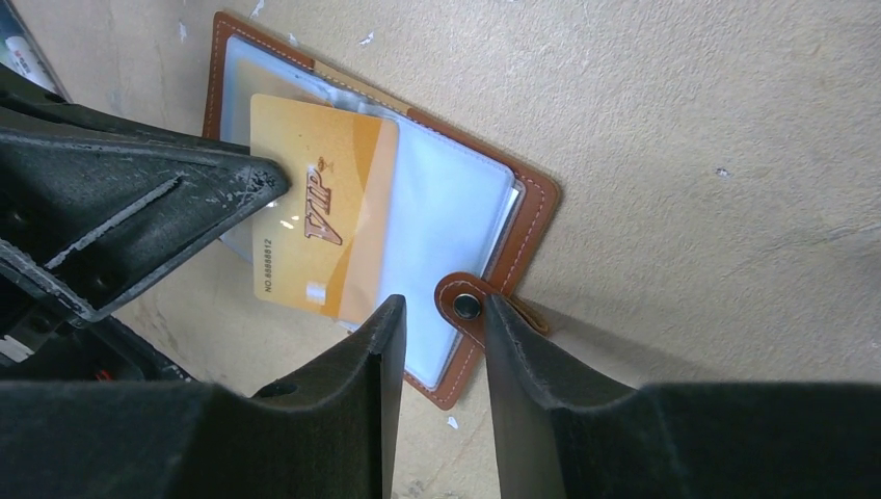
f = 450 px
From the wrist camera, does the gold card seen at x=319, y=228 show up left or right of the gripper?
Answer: left
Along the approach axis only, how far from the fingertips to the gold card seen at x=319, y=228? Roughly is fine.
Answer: 4 centimetres
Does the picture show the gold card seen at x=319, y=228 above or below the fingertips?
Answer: above
